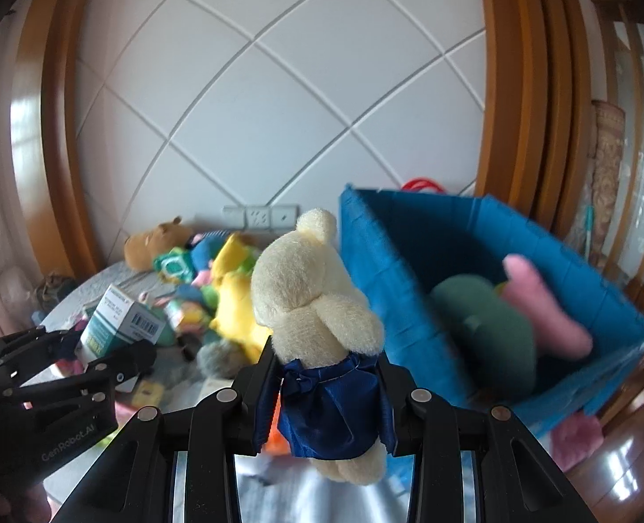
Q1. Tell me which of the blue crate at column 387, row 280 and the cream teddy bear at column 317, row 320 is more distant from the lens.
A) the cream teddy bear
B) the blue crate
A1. B) the blue crate

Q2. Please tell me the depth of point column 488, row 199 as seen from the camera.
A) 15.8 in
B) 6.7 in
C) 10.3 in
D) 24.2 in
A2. D) 24.2 in

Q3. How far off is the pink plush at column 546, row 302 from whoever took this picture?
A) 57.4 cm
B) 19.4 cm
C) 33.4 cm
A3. C) 33.4 cm

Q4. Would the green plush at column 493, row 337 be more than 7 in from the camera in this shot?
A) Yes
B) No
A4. A) Yes

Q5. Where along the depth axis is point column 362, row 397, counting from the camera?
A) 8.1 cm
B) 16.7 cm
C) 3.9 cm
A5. A) 8.1 cm

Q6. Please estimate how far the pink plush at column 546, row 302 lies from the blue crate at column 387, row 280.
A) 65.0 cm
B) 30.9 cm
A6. B) 30.9 cm

